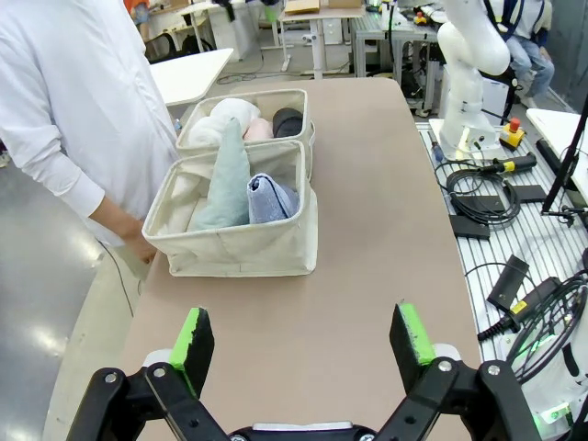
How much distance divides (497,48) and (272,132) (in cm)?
63.7

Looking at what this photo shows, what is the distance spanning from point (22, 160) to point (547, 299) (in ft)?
3.687

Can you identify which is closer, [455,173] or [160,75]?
[455,173]

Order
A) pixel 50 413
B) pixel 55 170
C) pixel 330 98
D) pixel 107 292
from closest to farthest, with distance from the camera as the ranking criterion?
pixel 55 170, pixel 330 98, pixel 50 413, pixel 107 292

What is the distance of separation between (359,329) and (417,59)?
2.699 m

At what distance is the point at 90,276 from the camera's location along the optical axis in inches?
70.55

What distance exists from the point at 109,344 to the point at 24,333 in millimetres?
760

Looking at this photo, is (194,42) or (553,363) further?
(194,42)

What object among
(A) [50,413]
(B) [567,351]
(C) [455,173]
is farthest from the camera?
(A) [50,413]

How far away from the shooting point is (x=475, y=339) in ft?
1.487

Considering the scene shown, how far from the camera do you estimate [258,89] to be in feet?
3.587

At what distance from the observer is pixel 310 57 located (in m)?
3.910

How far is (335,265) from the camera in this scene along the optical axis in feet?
1.911

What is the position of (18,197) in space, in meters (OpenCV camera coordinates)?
(-2.788, -0.270, 2.551)

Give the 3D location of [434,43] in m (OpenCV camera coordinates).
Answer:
(1.059, -1.358, 2.083)

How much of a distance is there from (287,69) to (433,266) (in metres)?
3.733

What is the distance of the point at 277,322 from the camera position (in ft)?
1.714

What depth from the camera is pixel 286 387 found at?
449 mm

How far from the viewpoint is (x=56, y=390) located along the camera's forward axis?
1.294m

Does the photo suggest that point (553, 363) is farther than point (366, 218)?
No

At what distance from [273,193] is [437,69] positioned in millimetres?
2349

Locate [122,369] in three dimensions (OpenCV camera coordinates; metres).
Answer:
(-0.294, 0.250, 0.483)

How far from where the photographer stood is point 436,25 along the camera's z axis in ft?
6.685
